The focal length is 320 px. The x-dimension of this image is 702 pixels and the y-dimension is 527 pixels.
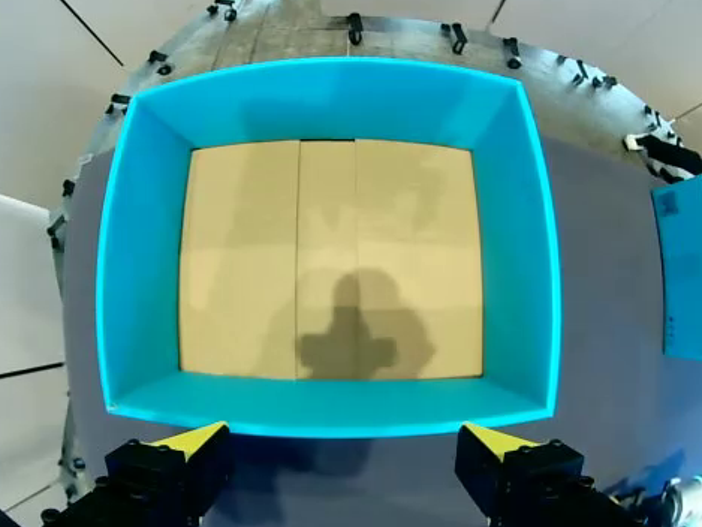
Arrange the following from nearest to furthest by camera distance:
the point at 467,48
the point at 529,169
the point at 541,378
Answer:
the point at 541,378 < the point at 529,169 < the point at 467,48

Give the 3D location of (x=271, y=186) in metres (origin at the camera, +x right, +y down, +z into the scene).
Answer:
(-0.091, -0.092, 0.356)

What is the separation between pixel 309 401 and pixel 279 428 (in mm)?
61

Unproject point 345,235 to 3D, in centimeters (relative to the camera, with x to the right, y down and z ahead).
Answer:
(-0.7, -3.1, 34.9)

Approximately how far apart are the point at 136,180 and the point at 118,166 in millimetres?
32

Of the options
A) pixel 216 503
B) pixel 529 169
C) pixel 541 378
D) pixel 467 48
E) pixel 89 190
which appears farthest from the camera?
pixel 467 48

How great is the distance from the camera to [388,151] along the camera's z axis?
36.3 centimetres

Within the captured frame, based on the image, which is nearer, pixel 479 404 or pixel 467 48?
pixel 479 404

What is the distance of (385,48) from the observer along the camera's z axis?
4.129ft

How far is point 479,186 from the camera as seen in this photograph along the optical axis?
35.1 cm

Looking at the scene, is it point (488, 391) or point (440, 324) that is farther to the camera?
point (440, 324)

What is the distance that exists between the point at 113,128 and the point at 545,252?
6.016 ft

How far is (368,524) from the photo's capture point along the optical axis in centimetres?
30.3

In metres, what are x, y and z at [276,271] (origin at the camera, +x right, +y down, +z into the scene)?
(-0.082, 0.008, 0.343)

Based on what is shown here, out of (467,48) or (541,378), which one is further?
(467,48)

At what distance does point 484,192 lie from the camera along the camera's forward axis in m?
0.339

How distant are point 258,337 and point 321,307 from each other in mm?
78

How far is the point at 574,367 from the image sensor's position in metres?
0.337

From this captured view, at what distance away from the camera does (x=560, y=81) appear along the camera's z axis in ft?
4.180

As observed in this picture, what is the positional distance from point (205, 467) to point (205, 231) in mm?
320

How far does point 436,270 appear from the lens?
0.346 meters

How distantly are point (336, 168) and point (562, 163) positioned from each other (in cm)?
33.0

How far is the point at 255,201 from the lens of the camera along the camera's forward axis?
35.3cm
